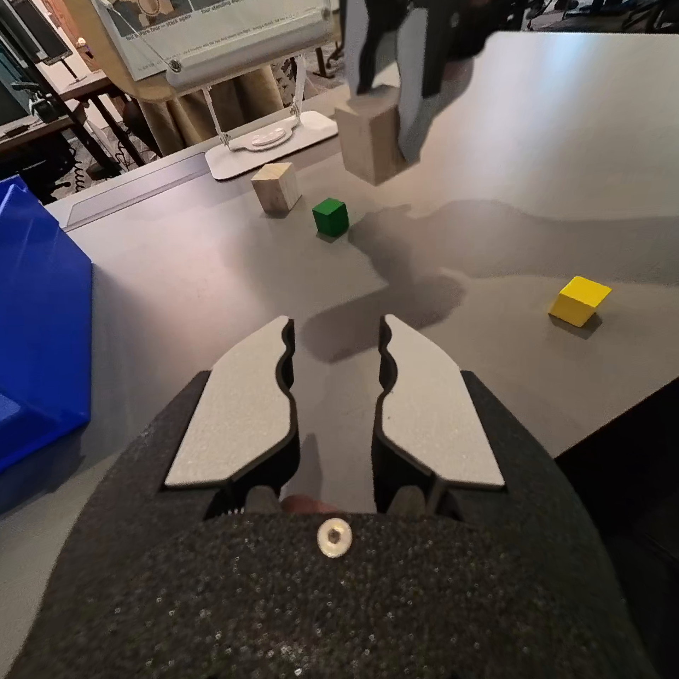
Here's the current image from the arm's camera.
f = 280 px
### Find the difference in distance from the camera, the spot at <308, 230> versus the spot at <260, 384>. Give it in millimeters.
228

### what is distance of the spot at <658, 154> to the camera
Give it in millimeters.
269

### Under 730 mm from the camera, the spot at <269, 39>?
yes

